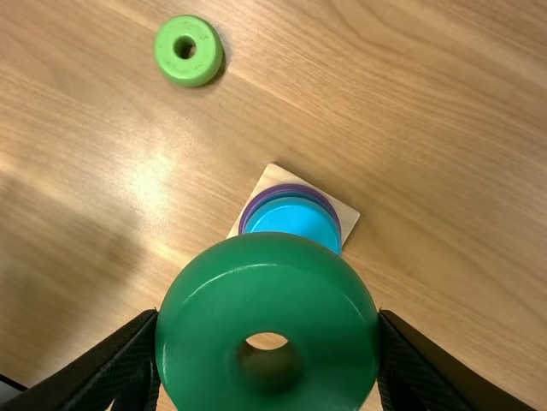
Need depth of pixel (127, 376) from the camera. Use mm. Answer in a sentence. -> The depth at pixel (127, 376) is 75 millimetres.
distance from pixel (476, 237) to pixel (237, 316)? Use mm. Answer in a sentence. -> The vector from pixel (476, 237) to pixel (237, 316) has a length of 274 millimetres.
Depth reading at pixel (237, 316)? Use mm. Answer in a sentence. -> Looking through the camera, pixel (237, 316) is about 80 millimetres away.
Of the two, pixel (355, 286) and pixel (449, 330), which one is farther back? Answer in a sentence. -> Checking pixel (355, 286) against pixel (449, 330), the farther from the camera turns out to be pixel (449, 330).
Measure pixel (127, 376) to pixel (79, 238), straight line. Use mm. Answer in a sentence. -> The 3D distance between pixel (127, 376) and pixel (79, 238) comes to 254 millimetres.
